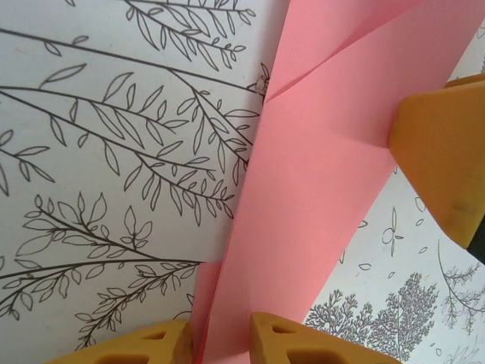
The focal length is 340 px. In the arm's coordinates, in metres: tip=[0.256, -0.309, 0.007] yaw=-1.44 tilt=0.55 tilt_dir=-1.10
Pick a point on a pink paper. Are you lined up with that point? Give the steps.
Pink paper: at (365, 55)
Where the gripper would land: (217, 330)
Gap right in the picture ≈ 0.044 m
Gap up in the picture ≈ 0.073 m
Picture right, in the arm's axes = (cos(yaw), sin(yaw)) = (cos(-1.44), sin(-1.44)) = (0.130, -0.991)
Picture up, in the arm's axes = (-sin(yaw), cos(yaw)) = (0.991, 0.130)
Move = gap right × picture right + gap up × picture up = 0.044 × (0.130, -0.991) + 0.073 × (0.991, 0.130) = (0.078, -0.034) m
New position = tip + move = (0.256, -0.309) + (0.078, -0.034) = (0.334, -0.343) m
Distance to move = √(0.078² + (-0.034)²) = 0.085 m
Lined up (within 0.02 m)? 0.085 ≥ 0.02, so no
